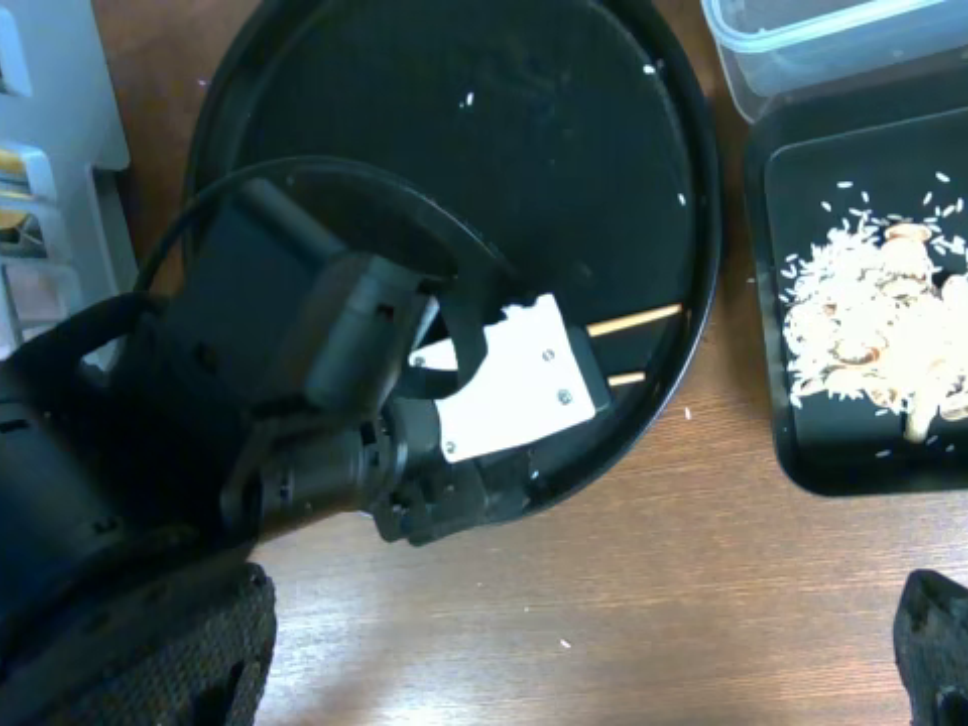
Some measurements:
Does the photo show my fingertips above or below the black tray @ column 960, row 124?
below
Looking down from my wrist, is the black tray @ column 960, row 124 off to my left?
no
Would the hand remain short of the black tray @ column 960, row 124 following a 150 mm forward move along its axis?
yes
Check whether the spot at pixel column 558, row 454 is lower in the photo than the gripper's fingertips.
no
